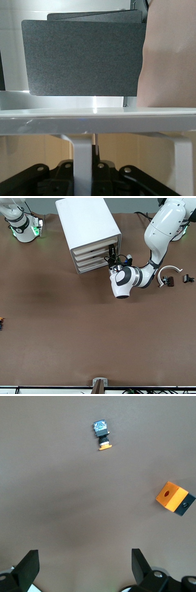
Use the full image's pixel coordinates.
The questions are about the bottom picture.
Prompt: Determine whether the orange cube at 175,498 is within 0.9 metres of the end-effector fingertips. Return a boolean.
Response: True

